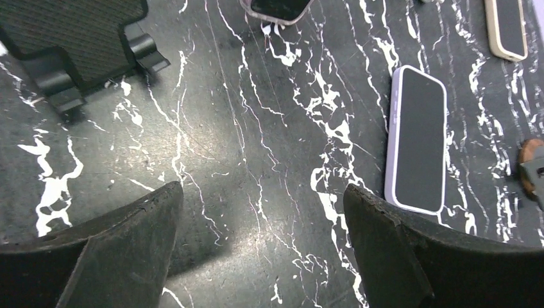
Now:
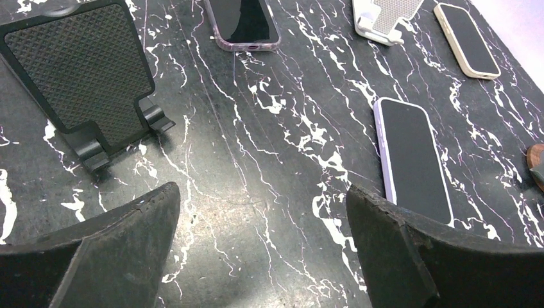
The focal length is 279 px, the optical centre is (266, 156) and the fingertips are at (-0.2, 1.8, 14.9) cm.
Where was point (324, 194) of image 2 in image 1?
[324, 167]
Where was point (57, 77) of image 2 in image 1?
out of view
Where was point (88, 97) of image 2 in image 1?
[54, 14]
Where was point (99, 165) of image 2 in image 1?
[70, 106]
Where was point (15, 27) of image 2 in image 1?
out of view
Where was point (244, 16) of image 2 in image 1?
out of view
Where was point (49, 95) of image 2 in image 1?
out of view
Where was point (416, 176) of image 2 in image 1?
[420, 159]
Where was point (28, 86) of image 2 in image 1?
out of view
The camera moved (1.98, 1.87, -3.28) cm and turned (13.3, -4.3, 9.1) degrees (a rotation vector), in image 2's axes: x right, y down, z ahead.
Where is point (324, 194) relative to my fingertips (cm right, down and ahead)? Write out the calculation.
In image 1: (324, 167)
Lens distortion: small
With the camera's turn undone = (324, 167) rotated by (-13.3, 4.3, -9.1) degrees = (355, 223)
Disparity in x = 355 - 324 = 31 px
Pixels from centre = 355 - 266 = 89 px
Depth = (focal length × move right - pixels from centre × move ahead) / disparity = (279 × 1.98 - 89 × (-3.28)) / 31 = (552.42 - (-291.92)) / 31 = 844.34 / 31 = 27.2 cm
Right of the camera = (x - centre x) × depth / focal length = (324 - 266) × 27.2 / 279 = 5.7 cm
Down from the camera = (y - centre y) × depth / focal length = (194 - 156) × 27.2 / 279 = 3.7 cm
Offset = (right, down, depth) - fingertips = (5.7, 3.7, 27.2) - (-0.2, 1.8, 14.9) = (5.9, 1.9, 12.3) cm
Would closing now pinch that exact spot? no
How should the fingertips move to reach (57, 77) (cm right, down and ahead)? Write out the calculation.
In image 1: out of view, so can't triangulate
Depth ≈ 15.5 cm
Right of the camera ≈ -11.9 cm
Down from the camera ≈ -4.5 cm
Offset = (right, down, depth) - fingertips = (-11.9, -4.5, 15.5) - (-0.2, 1.8, 14.9) = (-11.7, -6.3, 0.6) cm
Would closing now pinch that exact spot? no
